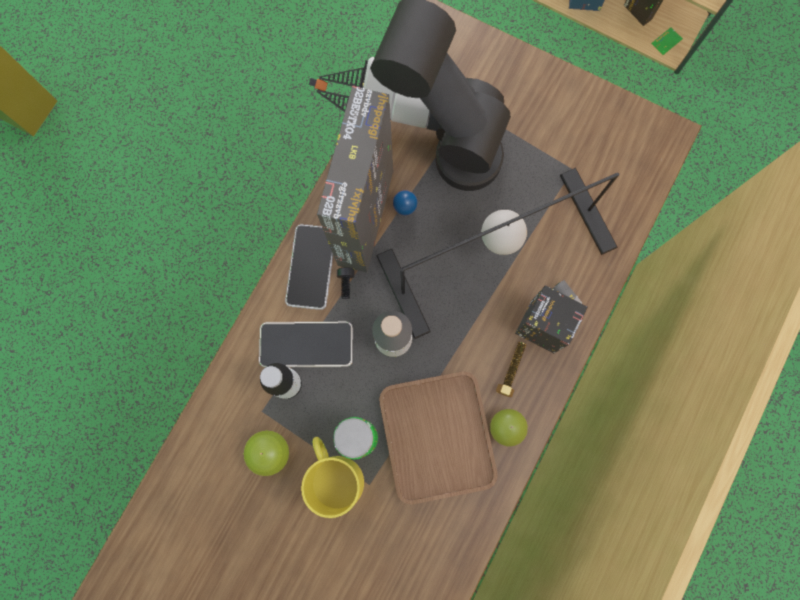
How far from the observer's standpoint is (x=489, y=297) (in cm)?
122.0

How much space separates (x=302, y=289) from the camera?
3.996ft

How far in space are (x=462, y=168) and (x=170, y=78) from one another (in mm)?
1362

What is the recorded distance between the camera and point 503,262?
1.232 metres

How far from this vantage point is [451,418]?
1.179 metres

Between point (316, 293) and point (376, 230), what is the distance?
0.490ft

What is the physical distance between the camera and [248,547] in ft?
3.761

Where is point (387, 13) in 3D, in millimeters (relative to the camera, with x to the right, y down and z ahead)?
(-39, -893, 2213)

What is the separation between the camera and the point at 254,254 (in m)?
2.069

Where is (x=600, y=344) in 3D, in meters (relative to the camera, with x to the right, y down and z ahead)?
(0.557, 0.124, 1.972)

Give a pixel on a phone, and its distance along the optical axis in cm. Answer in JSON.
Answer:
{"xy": [309, 269], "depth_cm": 122.5}

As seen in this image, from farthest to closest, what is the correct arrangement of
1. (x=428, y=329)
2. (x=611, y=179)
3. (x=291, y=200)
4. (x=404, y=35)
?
(x=291, y=200) → (x=428, y=329) → (x=611, y=179) → (x=404, y=35)

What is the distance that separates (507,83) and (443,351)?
0.506 meters

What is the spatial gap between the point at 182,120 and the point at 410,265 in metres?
1.389

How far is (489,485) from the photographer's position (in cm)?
114.5

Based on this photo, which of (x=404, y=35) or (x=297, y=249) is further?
(x=297, y=249)

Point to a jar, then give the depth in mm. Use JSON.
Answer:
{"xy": [355, 438], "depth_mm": 1045}

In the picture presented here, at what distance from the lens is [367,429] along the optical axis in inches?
41.23

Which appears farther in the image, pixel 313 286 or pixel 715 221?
pixel 715 221
